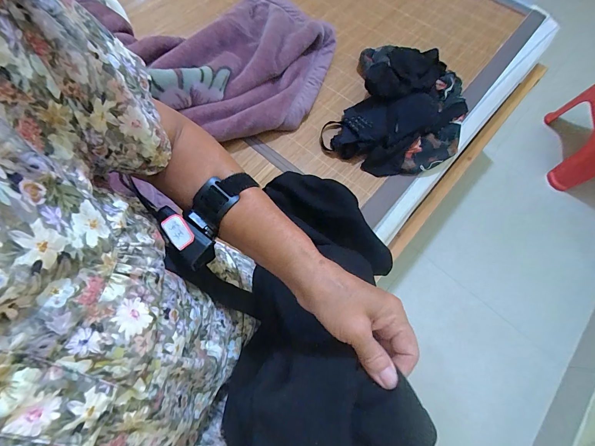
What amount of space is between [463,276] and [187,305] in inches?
41.39

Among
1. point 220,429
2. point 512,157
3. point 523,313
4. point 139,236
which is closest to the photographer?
point 139,236

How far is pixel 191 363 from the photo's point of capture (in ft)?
0.909

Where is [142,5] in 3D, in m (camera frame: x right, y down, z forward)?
(-0.433, -0.609, 0.836)

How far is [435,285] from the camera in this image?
1.054 meters

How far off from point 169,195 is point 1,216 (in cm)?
18.8

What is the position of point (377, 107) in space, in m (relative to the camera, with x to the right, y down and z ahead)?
(0.178, -0.259, 0.669)

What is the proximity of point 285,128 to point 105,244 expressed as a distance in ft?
1.671

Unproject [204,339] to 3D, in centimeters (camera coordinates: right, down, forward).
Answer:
(-10.5, 13.0, 33.4)

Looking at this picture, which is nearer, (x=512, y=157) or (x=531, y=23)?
(x=531, y=23)

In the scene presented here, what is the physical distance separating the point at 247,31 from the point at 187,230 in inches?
25.07

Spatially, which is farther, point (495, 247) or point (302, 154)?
point (495, 247)

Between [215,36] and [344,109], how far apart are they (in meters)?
0.321

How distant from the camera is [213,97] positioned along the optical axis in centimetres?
59.8

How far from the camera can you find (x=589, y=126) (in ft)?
4.092

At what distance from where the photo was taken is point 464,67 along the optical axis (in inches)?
30.37

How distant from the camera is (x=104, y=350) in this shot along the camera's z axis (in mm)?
201

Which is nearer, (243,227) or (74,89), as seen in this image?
(74,89)

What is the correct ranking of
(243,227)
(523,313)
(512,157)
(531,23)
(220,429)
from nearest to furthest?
(243,227) < (220,429) < (531,23) < (523,313) < (512,157)

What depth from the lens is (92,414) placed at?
201 mm

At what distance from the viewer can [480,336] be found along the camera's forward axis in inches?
37.78

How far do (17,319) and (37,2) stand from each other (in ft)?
0.553

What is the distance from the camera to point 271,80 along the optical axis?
696mm
